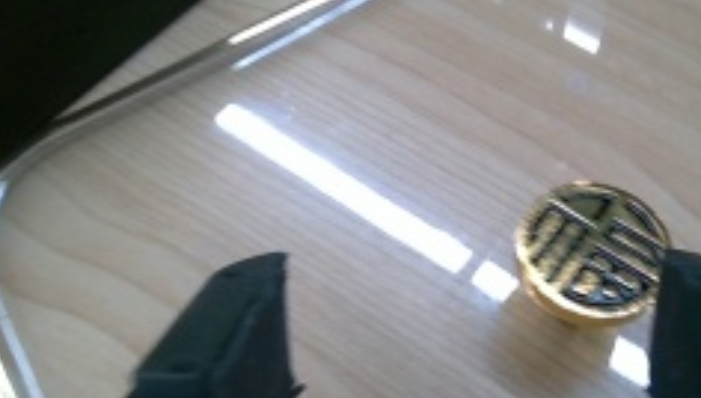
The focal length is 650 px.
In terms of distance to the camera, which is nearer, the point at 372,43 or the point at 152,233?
the point at 152,233

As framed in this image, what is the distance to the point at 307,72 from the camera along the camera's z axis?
0.670ft

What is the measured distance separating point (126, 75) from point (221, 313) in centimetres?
14.9

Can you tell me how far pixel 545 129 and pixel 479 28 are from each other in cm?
4.4

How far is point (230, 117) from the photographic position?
0.648 ft

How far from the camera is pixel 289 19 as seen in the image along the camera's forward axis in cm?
21.7

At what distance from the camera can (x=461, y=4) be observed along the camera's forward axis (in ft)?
0.71

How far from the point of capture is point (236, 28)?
0.715ft

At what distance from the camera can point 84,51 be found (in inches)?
7.87

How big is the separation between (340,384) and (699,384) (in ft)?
0.29

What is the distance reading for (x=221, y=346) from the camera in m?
0.07

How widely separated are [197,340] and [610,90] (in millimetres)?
159

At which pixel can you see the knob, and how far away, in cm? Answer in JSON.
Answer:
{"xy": [589, 250], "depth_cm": 13.5}

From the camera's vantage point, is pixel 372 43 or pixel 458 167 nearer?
pixel 458 167

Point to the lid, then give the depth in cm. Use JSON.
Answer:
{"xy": [381, 72], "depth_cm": 20.2}

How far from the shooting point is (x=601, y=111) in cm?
18.7

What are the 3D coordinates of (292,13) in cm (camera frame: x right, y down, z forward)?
(-1.8, -6.0, 21.9)

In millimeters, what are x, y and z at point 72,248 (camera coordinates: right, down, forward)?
(-73, 13, 178)

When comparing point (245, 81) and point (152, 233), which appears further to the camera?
point (245, 81)
